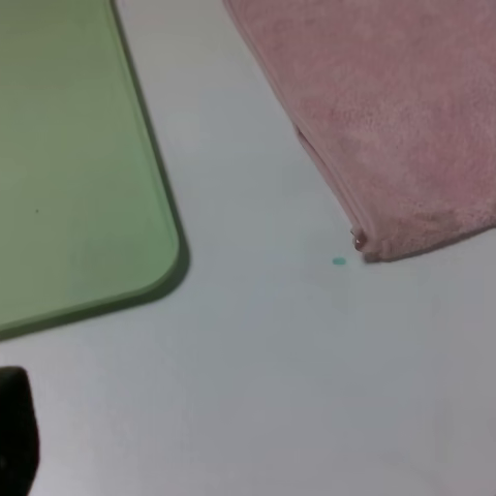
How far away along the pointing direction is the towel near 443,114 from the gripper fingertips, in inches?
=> Around 14.8 inches forward.
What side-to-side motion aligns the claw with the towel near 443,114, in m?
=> 0.129 meters right, roughly.
